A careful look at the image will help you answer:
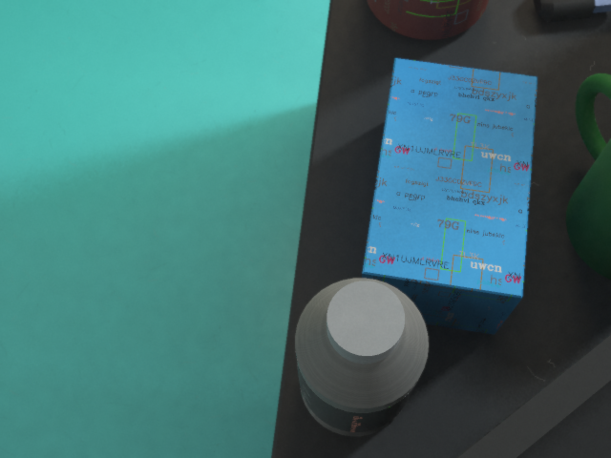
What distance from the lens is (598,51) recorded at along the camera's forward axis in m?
0.49

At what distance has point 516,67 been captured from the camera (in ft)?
1.59

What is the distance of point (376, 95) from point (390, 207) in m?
0.12

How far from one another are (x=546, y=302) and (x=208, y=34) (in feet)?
3.38

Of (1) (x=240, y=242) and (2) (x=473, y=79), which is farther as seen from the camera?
(1) (x=240, y=242)

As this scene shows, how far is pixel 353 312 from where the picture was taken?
0.31 meters

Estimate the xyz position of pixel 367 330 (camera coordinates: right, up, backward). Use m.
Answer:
(0.023, -0.039, -0.305)

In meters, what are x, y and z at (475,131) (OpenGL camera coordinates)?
(0.084, 0.048, -0.395)

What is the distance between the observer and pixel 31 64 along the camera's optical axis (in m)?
1.33

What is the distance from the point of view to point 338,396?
0.33m

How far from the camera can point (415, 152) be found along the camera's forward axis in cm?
39.1

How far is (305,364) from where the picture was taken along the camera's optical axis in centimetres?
33.3

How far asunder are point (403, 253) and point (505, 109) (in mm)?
94

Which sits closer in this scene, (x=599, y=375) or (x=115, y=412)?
(x=599, y=375)

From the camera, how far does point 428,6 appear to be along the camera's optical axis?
1.503ft

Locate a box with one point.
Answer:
[453, 193]

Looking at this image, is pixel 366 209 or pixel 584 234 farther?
pixel 366 209

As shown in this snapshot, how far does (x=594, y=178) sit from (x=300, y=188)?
84.6 centimetres
